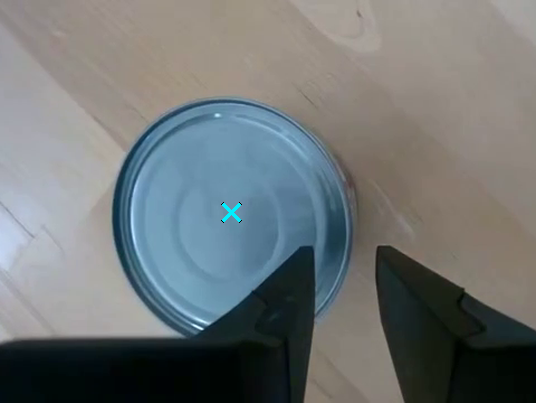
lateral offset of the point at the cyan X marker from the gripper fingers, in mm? Left by 41mm
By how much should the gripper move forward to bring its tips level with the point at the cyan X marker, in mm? 29mm
